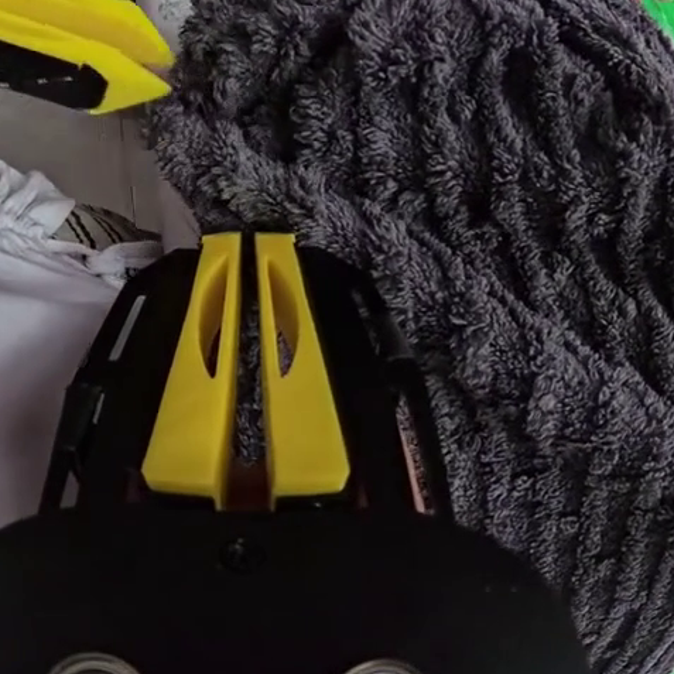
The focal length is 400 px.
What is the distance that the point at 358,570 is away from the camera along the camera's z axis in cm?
5.3

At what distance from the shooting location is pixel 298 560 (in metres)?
0.052

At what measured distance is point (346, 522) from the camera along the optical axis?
57 millimetres

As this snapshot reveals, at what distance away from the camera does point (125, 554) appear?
0.154 ft
